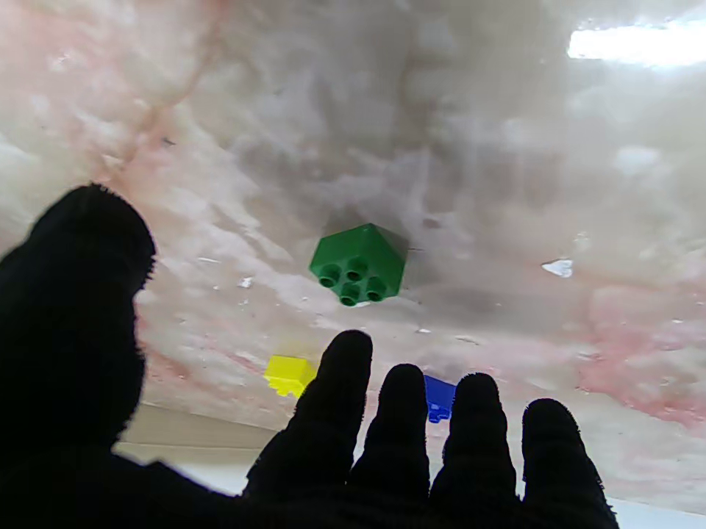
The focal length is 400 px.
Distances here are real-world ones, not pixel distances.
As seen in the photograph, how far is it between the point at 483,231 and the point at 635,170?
0.057 metres

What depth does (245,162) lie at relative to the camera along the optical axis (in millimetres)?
169

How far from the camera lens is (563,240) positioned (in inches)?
6.44

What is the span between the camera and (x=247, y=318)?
285mm

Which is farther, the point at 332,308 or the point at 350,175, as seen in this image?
the point at 332,308

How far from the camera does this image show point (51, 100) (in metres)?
0.166

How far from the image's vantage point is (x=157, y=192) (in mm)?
197

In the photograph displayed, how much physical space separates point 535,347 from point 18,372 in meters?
0.237

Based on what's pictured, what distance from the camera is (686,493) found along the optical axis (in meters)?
0.385

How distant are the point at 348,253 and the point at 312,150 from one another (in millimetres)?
46

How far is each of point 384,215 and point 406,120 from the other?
4.7cm

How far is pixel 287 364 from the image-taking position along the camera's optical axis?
0.326 metres

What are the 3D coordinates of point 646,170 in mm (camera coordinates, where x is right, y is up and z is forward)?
(98, 31, 131)

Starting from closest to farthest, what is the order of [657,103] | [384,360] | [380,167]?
[657,103]
[380,167]
[384,360]

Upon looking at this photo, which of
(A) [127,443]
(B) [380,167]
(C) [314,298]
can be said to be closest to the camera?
(B) [380,167]

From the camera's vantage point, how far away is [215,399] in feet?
1.597

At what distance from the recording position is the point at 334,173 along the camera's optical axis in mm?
163

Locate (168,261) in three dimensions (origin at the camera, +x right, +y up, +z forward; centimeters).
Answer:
(-11.2, 0.2, 24.7)

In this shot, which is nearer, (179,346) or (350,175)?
(350,175)

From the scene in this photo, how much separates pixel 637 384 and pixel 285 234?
9.00 inches

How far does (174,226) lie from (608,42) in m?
0.200

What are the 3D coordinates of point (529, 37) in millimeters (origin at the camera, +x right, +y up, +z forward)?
(48, 62, 109)

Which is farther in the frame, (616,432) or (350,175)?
(616,432)
